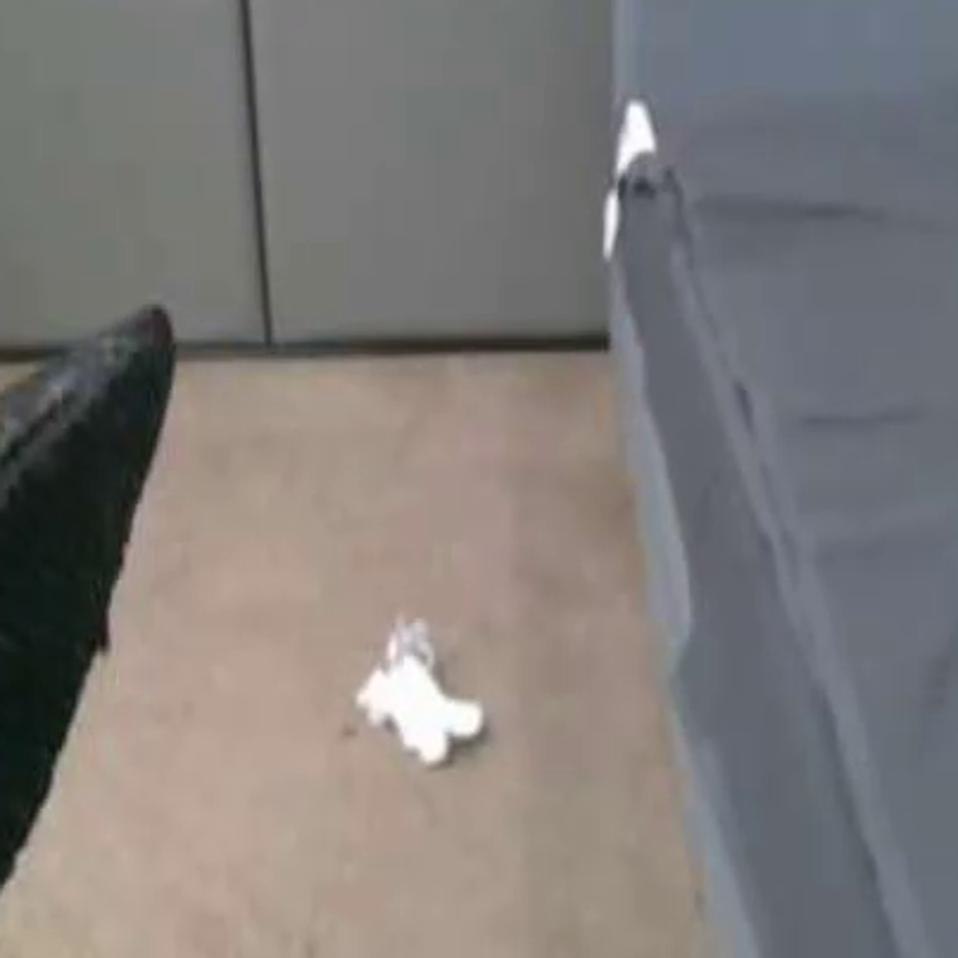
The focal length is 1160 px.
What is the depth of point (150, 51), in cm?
128.9
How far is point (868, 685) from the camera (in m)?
0.405
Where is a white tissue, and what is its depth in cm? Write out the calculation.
Position in the image: (405, 697)
Opposite edges: (385, 658), (451, 745)
Size in the image = √((451 − 385)² + (745 − 658)²) = 109 px
Actual size ≈ 9.1 cm
Distance from the camera = focal length × actual size / size in the image = 1160 × 9.1 / 109 = 96.8 cm
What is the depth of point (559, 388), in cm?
132.9
